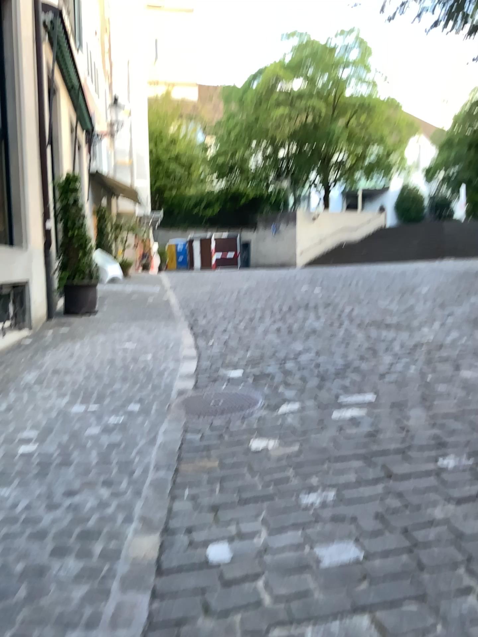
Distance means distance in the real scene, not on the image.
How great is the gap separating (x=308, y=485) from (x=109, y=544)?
105 cm

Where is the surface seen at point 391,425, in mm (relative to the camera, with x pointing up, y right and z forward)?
(-766, 1027, 3549)

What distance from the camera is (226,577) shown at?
2025 mm

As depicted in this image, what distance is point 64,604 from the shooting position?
188 cm

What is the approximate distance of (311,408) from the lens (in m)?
4.03

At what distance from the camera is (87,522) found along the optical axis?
242cm

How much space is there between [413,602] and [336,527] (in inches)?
20.1

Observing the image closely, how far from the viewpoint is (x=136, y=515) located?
2500 millimetres

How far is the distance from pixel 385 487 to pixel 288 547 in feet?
2.44

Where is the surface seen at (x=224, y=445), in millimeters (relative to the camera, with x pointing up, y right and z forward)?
(-852, -89, 3361)

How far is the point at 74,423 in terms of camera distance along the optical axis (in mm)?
3695

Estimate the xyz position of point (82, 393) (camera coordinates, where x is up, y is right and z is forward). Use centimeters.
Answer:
(-67, -129, 436)

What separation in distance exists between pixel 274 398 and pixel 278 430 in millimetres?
781

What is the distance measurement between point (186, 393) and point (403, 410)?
1.81m

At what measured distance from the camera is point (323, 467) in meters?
2.96

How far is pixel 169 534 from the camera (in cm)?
233

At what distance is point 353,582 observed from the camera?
1.98 metres
